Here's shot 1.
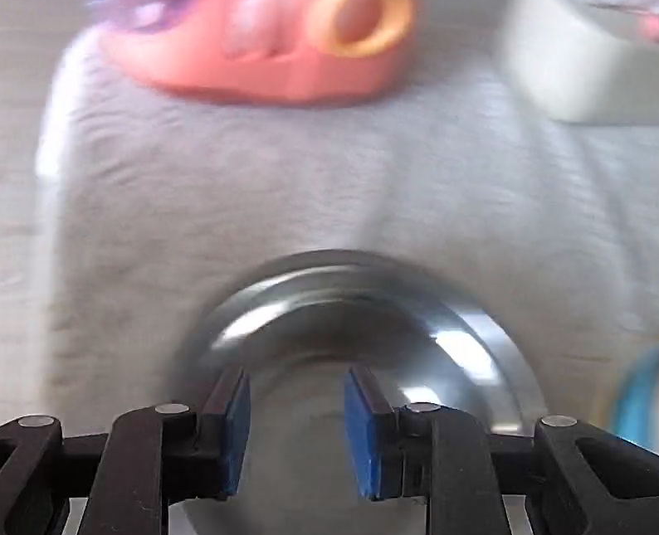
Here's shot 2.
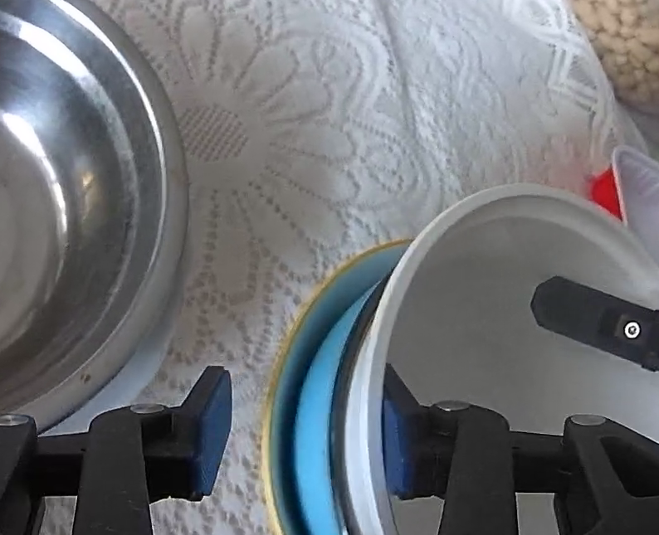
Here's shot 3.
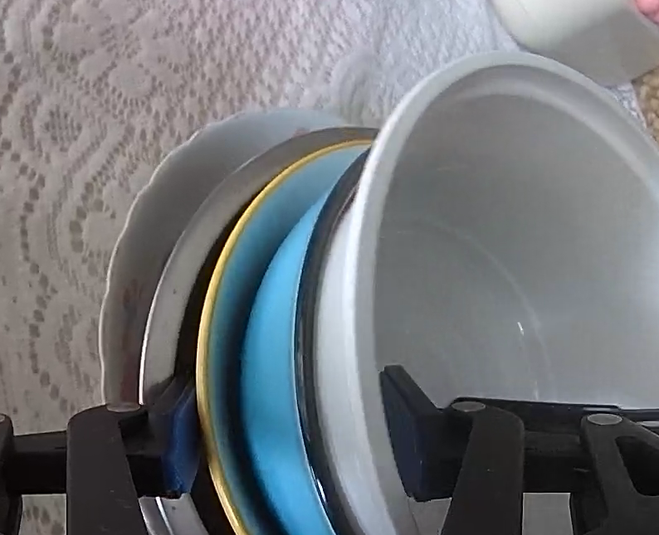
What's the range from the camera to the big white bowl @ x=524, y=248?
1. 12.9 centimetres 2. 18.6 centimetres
2
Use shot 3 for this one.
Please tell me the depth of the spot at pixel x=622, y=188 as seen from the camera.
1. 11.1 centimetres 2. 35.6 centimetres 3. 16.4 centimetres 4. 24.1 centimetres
3
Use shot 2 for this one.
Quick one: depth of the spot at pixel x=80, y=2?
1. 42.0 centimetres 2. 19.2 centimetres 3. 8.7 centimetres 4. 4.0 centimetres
2
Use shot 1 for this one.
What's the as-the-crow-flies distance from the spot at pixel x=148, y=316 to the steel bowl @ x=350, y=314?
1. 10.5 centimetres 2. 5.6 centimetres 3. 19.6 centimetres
1
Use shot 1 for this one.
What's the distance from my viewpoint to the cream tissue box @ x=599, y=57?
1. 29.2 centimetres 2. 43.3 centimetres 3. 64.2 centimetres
2
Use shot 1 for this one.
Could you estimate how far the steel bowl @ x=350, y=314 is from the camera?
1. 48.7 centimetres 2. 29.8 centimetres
2
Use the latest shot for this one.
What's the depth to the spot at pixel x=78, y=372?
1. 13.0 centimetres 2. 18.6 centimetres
2
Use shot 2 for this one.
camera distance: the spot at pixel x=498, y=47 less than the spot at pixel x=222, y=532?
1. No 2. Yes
1
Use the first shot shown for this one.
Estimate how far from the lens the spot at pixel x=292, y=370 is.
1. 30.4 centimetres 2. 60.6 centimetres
1
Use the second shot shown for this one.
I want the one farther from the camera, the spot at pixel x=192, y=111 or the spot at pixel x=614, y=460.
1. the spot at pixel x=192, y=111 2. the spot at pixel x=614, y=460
1
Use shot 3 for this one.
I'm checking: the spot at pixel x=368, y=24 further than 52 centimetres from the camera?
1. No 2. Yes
1
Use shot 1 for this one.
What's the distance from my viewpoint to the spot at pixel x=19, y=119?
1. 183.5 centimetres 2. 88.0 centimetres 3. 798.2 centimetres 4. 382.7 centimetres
2
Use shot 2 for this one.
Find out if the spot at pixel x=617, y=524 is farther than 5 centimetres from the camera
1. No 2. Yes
2
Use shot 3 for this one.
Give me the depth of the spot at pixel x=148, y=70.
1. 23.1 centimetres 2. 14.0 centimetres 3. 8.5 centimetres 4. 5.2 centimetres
1
